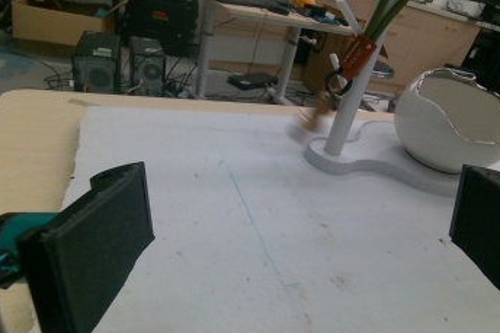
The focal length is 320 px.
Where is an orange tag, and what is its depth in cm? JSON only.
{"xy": [362, 48], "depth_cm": 28.5}
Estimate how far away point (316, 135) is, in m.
0.42
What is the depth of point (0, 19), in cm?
222.5
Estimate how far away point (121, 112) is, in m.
0.35
